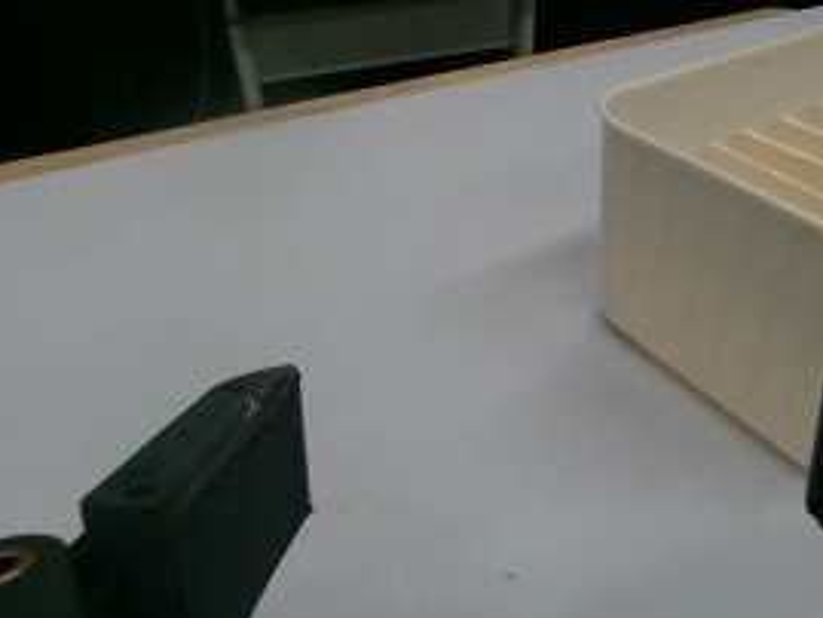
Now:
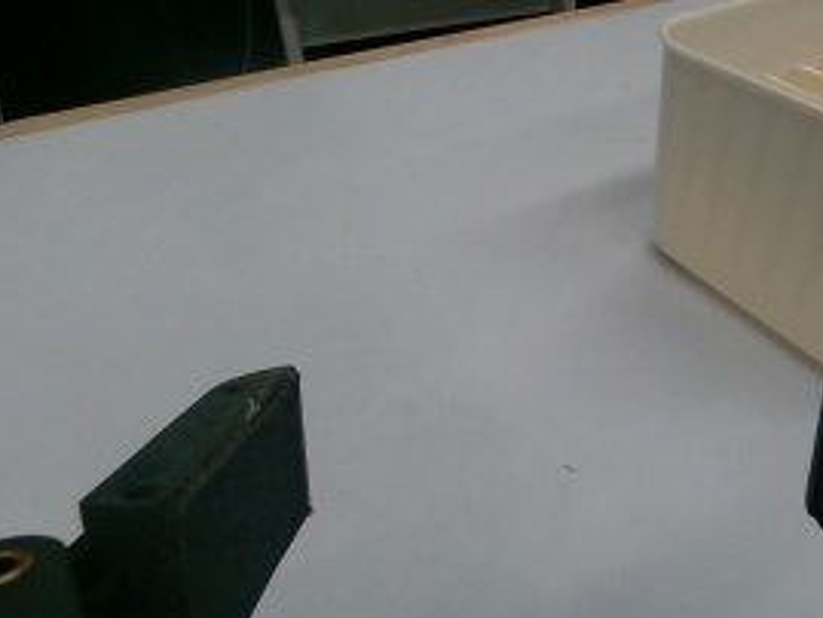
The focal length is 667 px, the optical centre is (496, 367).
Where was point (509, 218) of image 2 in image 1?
[453, 286]
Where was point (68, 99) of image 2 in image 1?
[17, 137]
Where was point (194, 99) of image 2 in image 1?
[126, 156]
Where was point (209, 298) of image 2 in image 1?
[127, 382]
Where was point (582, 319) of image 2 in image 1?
[527, 399]
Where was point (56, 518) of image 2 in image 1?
out of view
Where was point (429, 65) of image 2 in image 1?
[375, 119]
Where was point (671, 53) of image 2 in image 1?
[609, 128]
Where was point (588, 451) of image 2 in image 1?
[532, 552]
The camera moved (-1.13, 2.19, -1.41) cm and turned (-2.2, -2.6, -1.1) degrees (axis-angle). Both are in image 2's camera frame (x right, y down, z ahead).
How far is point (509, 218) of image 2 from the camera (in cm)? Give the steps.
In image 1: (453, 286)
Lens distortion: small
Corrected for the turn = (453, 286) rotated by (2.2, 2.6, 1.1) degrees = (485, 260)
Parallax in y = 260 − 218 = 42 px
Pixels from centre = 260 − 367 = -107 px
Depth = (focal length × move down − pixels from centre × move ahead) / parallax = (667 × 2.19 − (-107) × (-1.41)) / 42 = (1460.73 − 150.87) / 42 = 1309.86 / 42 = 31.2 cm
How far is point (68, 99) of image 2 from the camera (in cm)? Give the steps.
In image 1: (17, 137)
Lens distortion: small
Corrected for the turn = (17, 137) rotated by (2.2, 2.6, 1.1) degrees = (60, 107)
Parallax in x = 60 − 68 = -8 px, too small to triangulate
Estimated depth ≈ 156.2 cm
